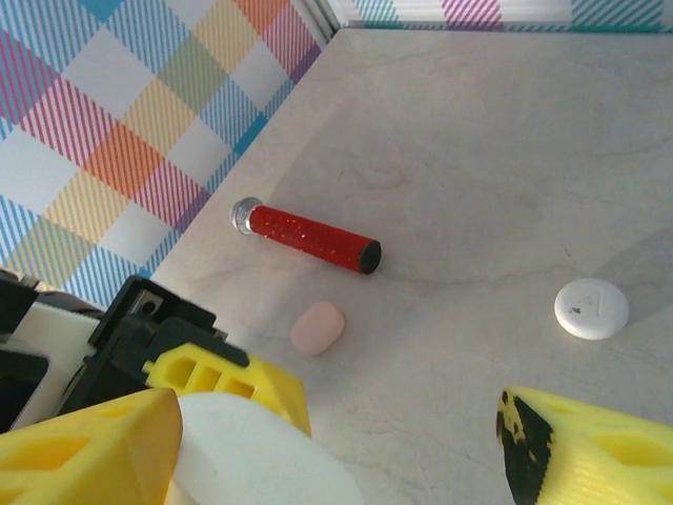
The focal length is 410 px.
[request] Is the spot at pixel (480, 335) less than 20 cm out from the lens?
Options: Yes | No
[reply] No
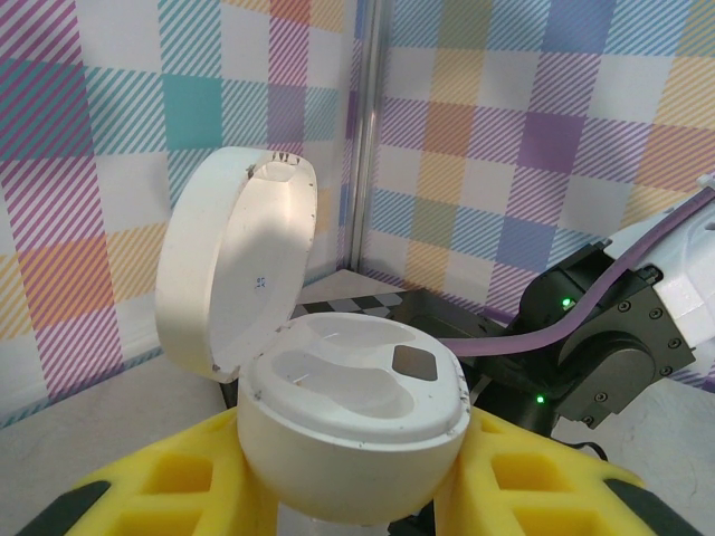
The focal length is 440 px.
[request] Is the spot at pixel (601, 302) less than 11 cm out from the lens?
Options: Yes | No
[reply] No
